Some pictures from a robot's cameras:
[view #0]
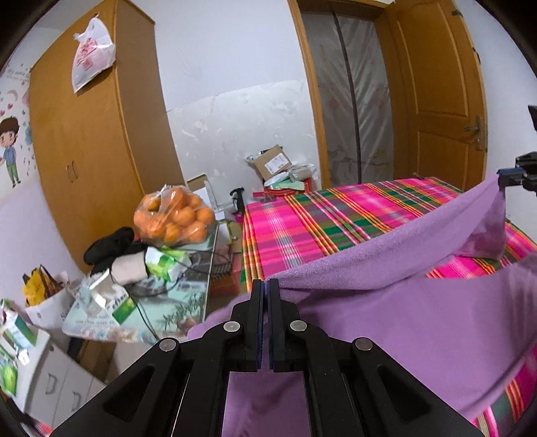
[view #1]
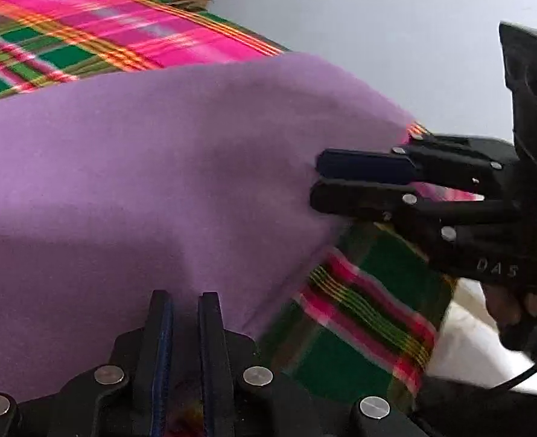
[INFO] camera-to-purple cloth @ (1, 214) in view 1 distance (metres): 0.111
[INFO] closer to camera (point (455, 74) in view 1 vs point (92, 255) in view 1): point (92, 255) in view 1
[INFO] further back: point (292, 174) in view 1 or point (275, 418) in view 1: point (292, 174) in view 1
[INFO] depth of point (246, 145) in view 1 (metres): 0.199
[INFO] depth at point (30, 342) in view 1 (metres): 0.097
